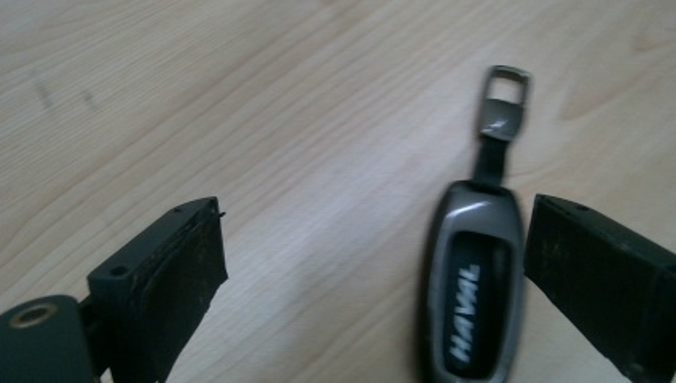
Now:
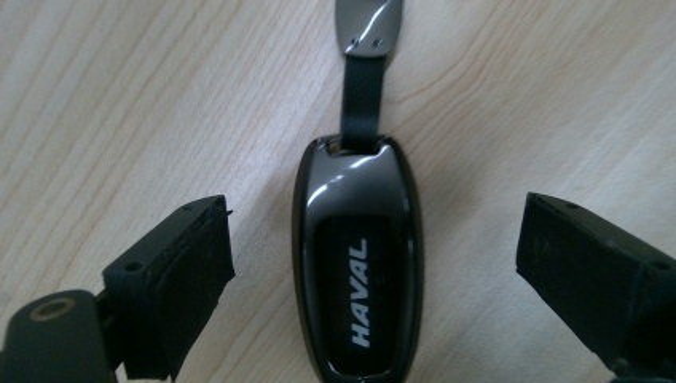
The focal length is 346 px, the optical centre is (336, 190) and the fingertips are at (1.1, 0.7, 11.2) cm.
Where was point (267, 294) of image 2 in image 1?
[381, 297]
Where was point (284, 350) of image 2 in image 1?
[382, 354]
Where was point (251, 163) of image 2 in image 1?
[396, 193]
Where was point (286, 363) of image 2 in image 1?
[381, 368]
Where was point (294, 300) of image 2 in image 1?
[406, 307]
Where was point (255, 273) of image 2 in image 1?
[376, 277]
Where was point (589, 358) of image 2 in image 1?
out of view
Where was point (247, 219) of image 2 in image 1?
[382, 232]
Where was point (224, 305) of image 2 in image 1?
[332, 301]
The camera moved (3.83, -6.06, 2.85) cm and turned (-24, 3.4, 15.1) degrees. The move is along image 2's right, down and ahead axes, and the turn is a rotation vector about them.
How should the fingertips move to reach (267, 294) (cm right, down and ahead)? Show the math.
Match in image 1: (381, 297)
Lens distortion: small
Without the rotation = (381, 297) rotated by (24, -3.4, -15.1) degrees = (366, 138)
Disparity in y = 138 - 294 = -156 px
Pixels from centre = 138 - 190 = -52 px
Depth = (focal length · move down - pixels from centre · move ahead) / disparity = (346 · (-6.06) - (-52) · 2.85) / (-156) = (-2096.76 - (-148.2)) / (-156) = -1948.56 / (-156) = 12.5 cm
Right of the camera = (x - centre x) · depth / focal length = (267 - 336) · 12.5 / 346 = -2.5 cm
Down from the camera = (y - centre y) · depth / focal length = (294 - 190) · 12.5 / 346 = 3.8 cm
Offset = (right, down, depth) - fingertips = (-2.5, 3.8, 12.5) - (1.1, 0.7, 11.2) = (-3.6, 3.1, 1.3) cm
Is that point where the fingertips would close? no
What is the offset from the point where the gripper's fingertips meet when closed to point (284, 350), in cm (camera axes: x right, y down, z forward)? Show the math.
Match in image 1: (382, 354)
Lens distortion: small
Without the rotation = (382, 354) rotated by (24, -3.4, -15.1) degrees = (377, 186)
Disparity in y = 186 - 350 = -164 px
Pixels from centre = 186 - 190 = -4 px
Depth = (focal length · move down - pixels from centre · move ahead) / disparity = (346 · (-6.06) - (-4) · 2.85) / (-164) = (-2096.76 - (-11.4)) / (-164) = -2085.36 / (-164) = 12.7 cm
Right of the camera = (x - centre x) · depth / focal length = (284 - 336) · 12.7 / 346 = -1.9 cm
Down from the camera = (y - centre y) · depth / focal length = (350 - 190) · 12.7 / 346 = 5.9 cm
Offset = (right, down, depth) - fingertips = (-1.9, 5.9, 12.7) - (1.1, 0.7, 11.2) = (-3.0, 5.2, 1.5) cm
Is that point where the fingertips would close? no
